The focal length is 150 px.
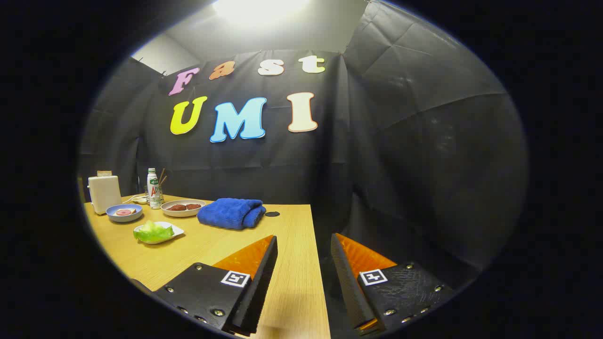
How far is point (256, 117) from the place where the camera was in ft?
1.92

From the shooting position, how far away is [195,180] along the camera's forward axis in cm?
58.8

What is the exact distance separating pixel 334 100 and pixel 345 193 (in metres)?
0.44

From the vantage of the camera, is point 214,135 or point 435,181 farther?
point 214,135

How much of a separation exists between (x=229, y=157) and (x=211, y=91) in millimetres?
449

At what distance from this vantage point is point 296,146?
59.2 cm

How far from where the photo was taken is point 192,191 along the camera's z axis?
0.58 metres

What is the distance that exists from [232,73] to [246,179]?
0.61m

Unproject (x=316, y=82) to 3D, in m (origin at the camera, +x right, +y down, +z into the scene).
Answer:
(0.046, -0.426, 0.526)

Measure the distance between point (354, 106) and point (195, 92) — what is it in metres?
0.84

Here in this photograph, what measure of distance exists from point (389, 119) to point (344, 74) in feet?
0.87

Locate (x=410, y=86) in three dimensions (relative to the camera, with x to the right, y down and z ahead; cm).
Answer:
(38.3, -35.9, 36.3)

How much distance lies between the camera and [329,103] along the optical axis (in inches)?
21.40

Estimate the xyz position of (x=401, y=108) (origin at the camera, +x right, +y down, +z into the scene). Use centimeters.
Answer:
(36.3, -27.7, 44.3)

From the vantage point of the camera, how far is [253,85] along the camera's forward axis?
0.55 metres

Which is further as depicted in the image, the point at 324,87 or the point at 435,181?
the point at 324,87

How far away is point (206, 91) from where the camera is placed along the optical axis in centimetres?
56.3

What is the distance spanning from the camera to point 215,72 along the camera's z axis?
50.9 cm

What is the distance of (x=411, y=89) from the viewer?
0.37 metres

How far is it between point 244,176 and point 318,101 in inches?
18.42
